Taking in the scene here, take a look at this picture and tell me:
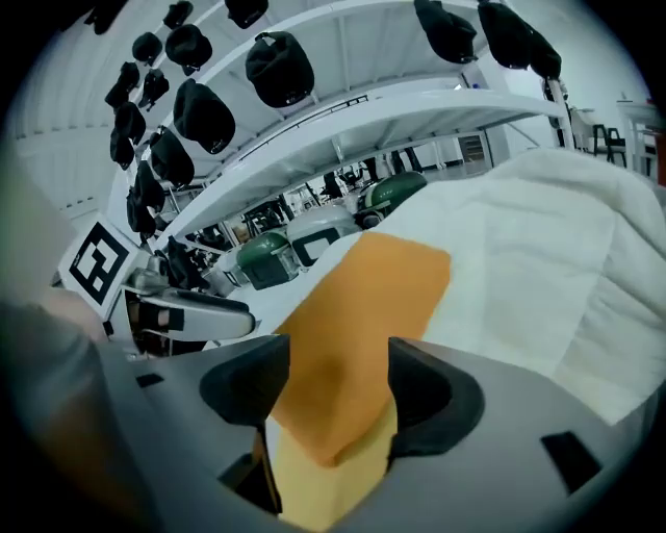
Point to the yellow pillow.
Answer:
(323, 489)

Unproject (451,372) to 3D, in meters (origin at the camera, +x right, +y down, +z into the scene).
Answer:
(0.046, 0.043, 0.045)

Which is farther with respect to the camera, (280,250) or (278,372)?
(280,250)

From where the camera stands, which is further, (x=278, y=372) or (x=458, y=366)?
(x=278, y=372)

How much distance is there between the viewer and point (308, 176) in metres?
0.866

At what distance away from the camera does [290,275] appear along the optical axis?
27.88 inches

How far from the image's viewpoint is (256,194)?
766 millimetres

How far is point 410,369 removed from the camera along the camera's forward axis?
6.4 centimetres

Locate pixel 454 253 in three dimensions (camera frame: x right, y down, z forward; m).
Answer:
(0.206, -0.013, 0.228)

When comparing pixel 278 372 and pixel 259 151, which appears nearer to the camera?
pixel 278 372

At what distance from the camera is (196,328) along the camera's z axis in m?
0.105

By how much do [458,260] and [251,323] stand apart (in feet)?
0.991

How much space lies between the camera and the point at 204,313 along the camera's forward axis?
11.1 cm

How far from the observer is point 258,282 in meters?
0.751

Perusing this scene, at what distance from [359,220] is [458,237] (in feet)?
1.865

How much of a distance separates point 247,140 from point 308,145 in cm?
83.7

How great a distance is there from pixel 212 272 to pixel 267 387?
1929 millimetres

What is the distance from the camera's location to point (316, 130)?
0.308m
